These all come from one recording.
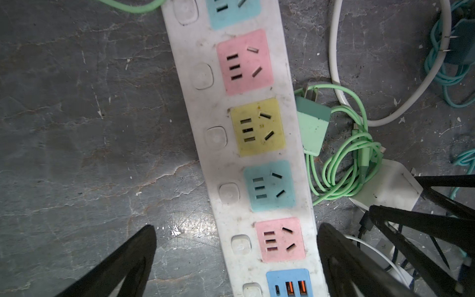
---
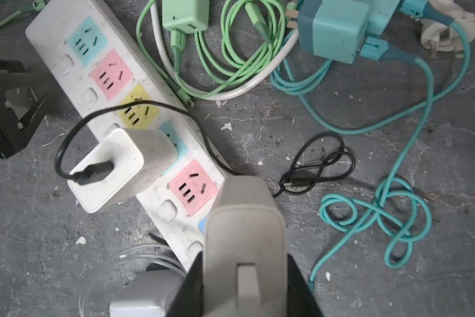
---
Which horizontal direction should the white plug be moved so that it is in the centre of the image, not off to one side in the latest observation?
right
